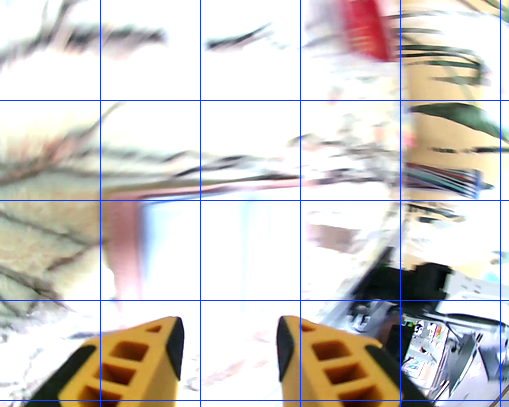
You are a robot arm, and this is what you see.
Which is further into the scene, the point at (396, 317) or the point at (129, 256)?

the point at (396, 317)

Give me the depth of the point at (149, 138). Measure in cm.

12.2 centimeters

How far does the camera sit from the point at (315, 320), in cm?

26.9 centimeters

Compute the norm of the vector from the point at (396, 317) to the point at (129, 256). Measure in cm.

83.9 centimeters

